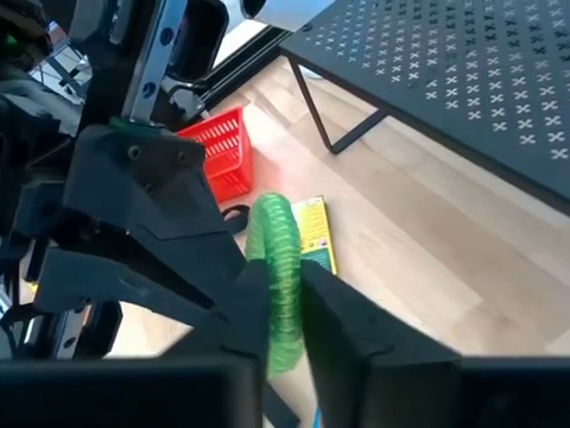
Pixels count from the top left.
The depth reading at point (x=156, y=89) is 5.6 inches.
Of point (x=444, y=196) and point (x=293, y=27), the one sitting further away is point (x=293, y=27).
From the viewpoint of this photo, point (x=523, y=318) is 11.7 inches away.
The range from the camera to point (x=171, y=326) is 16.4 inches.
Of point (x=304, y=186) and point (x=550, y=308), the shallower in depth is point (x=550, y=308).
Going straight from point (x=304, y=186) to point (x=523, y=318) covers 9.7 inches.
